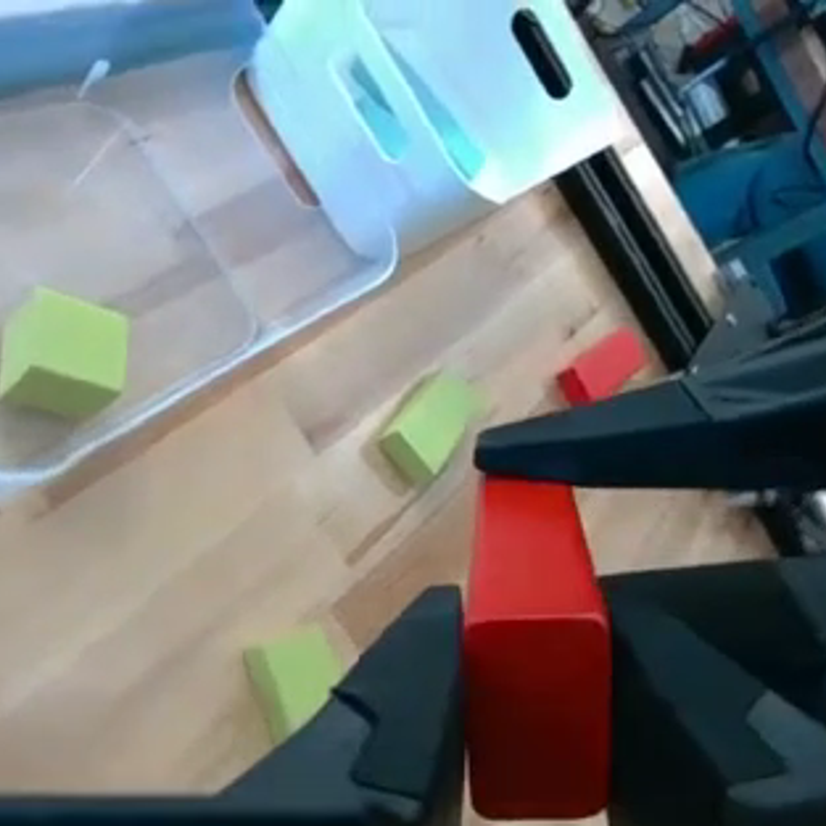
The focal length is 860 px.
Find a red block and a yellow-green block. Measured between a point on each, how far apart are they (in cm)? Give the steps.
Red block: pixel (534, 642), depth ≈ 8.7 cm
Yellow-green block: pixel (64, 333), depth ≈ 27.3 cm
Gap across the image ≈ 14.7 cm
Depth gap = 27.3 − 8.7 = 18.6 cm
Total distance = √(gap across the image² + depth gap²) = √(14.7² + 18.6²) = 23.7 cm
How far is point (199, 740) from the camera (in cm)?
29.4
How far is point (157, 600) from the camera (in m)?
0.299
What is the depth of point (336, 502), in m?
0.371
